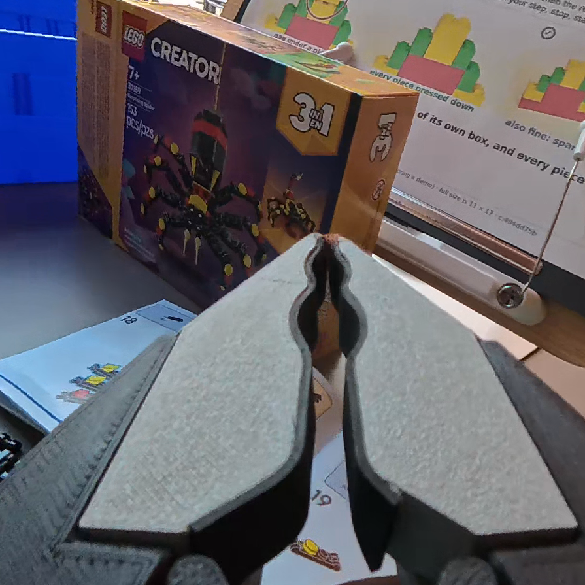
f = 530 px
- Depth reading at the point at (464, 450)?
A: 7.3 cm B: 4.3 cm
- A
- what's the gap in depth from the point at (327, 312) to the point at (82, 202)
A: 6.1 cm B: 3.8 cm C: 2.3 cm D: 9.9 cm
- D
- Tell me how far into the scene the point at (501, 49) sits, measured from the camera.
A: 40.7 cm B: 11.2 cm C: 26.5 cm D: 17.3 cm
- C
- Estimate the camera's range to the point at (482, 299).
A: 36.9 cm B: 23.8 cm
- B
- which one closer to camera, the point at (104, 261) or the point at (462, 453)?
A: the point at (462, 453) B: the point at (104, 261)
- A
